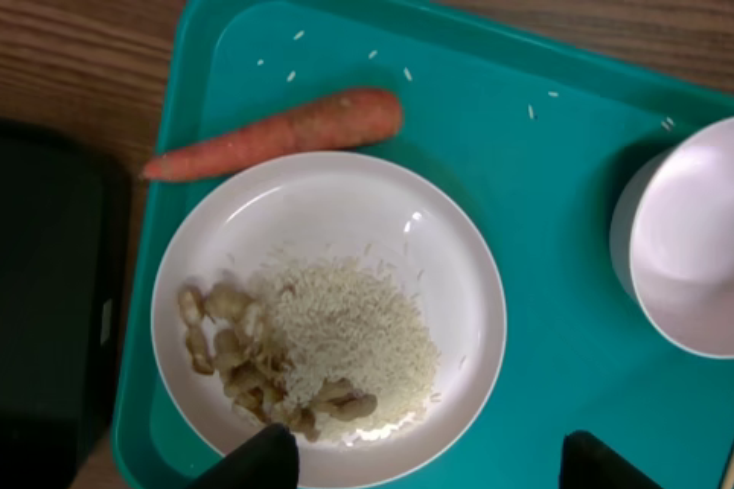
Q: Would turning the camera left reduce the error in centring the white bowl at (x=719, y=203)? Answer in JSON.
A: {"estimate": "no"}
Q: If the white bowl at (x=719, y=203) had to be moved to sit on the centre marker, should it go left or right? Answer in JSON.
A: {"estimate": "left"}
